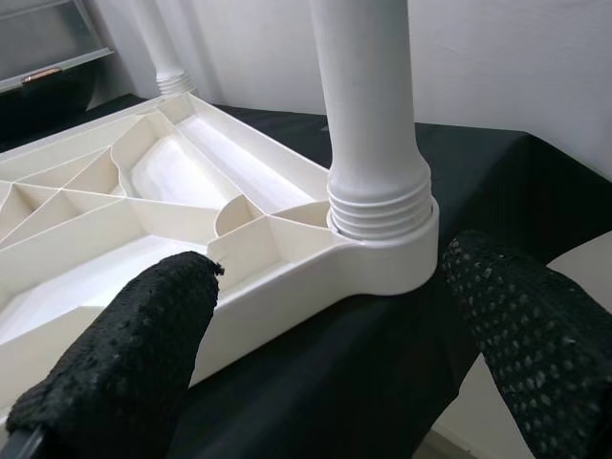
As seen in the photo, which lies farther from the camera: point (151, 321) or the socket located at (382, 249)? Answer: the socket located at (382, 249)
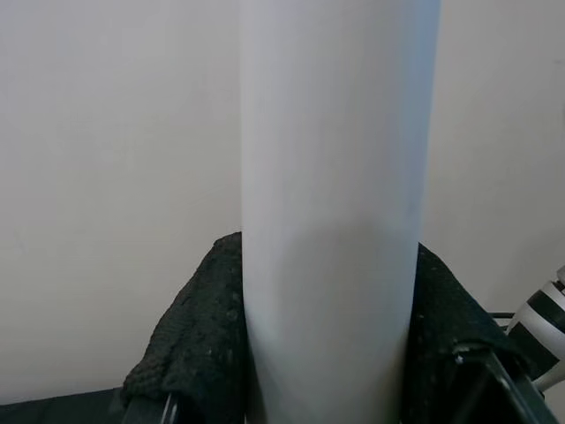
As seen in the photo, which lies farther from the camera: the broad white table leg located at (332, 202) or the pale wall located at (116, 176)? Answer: the pale wall
